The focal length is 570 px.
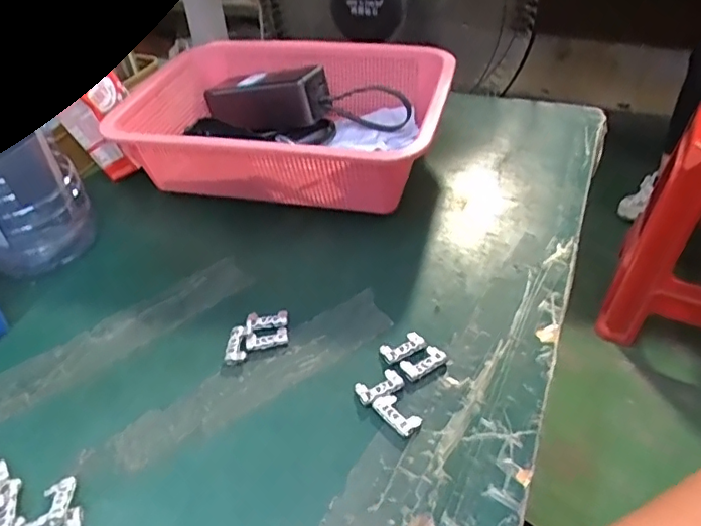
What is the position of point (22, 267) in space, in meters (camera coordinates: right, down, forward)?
(-0.278, 0.004, 0.480)

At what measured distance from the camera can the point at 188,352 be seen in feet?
1.340

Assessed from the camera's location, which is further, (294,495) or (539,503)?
(539,503)

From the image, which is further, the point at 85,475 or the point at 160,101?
the point at 160,101

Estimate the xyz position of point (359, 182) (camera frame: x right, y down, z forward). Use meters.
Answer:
(0.007, -0.066, 0.469)

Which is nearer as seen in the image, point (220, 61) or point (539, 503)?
point (220, 61)

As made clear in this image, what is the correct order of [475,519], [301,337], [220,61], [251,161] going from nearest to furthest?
[475,519] → [301,337] → [251,161] → [220,61]

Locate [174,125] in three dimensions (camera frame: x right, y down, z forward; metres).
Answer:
(-0.183, -0.143, 0.590)

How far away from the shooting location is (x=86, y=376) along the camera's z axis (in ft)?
1.316

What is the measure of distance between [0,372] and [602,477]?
3.521 feet

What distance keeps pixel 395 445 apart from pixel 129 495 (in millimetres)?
158

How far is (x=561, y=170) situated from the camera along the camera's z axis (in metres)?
0.533

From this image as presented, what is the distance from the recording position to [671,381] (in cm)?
124.5

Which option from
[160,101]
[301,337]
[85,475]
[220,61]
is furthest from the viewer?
[220,61]

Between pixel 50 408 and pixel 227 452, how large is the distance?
133 mm

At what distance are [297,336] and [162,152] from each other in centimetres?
22.4

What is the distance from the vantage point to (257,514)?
12.45 inches

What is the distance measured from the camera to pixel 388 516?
1.013ft

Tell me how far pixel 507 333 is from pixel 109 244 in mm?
358

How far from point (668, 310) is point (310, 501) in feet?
3.850

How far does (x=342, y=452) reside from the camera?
338mm

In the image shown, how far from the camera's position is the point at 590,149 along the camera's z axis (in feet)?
1.836

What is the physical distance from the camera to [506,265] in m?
0.447
